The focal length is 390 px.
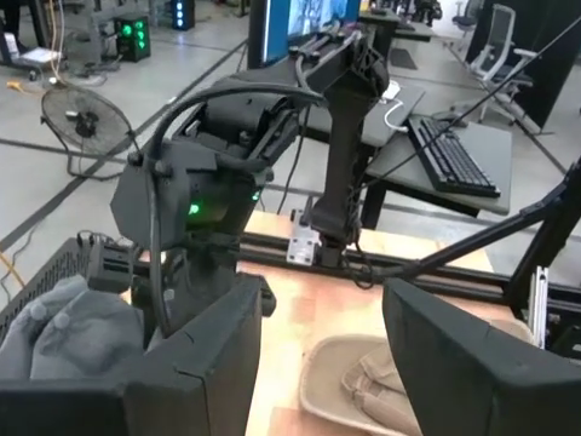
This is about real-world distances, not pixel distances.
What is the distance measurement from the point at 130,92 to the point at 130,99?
208 millimetres

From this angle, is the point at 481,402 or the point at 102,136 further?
the point at 102,136

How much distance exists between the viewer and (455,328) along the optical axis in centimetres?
7.3

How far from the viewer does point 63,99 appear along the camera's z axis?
2.359 m

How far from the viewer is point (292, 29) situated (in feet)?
3.590

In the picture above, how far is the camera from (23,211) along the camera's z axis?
2.228 meters

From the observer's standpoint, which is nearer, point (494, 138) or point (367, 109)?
point (367, 109)

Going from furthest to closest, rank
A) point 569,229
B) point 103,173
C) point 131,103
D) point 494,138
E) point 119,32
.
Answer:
point 119,32
point 131,103
point 103,173
point 494,138
point 569,229

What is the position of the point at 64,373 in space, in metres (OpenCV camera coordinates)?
(-0.216, 0.149, 0.365)

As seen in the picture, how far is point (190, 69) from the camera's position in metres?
4.807

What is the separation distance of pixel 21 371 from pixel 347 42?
471mm

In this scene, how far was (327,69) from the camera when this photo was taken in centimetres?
40.9

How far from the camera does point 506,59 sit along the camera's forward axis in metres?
4.075

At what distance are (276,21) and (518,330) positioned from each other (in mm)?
880

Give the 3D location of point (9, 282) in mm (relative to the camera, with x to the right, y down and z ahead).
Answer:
(-1313, 302, 1779)

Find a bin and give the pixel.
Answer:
(0, 327)

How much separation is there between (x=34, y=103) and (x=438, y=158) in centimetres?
371.2

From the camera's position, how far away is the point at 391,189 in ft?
3.439
